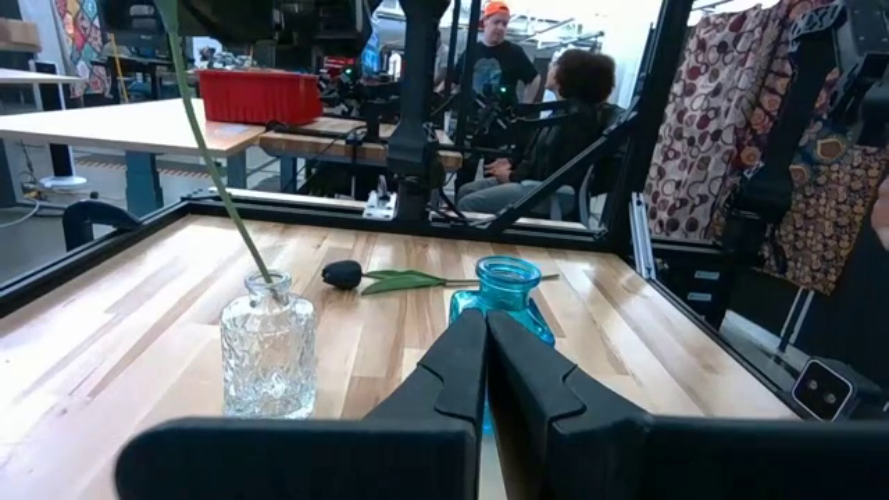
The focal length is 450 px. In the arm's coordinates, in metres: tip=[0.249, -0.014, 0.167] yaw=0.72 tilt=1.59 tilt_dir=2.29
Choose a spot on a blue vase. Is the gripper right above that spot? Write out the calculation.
Blue vase: pixel (507, 275)
Spot straight below the gripper: below the image
Offset right in the image ~ 0.035 m
Offset up in the image ~ 0.184 m
Image right, in the arm's axes = (cos(yaw), sin(yaw)) = (cos(0.72), sin(0.72)) = (0.752, 0.659)
Image up, in the arm's axes = (-sin(yaw), cos(yaw)) = (-0.659, 0.752)
Move = offset right * image right + offset up * image up = 0.035 * (0.752, 0.659) + 0.184 * (-0.659, 0.752) = (-0.095, 0.161) m
Goal = tip + move = (0.249, -0.014) + (-0.095, 0.161) = (0.154, 0.147) m
Length of the move = sqrt((-0.095)**2 + 0.161**2) = 0.187 m
Lined up (within 0.02 m)? 0.187 >= 0.02, so no
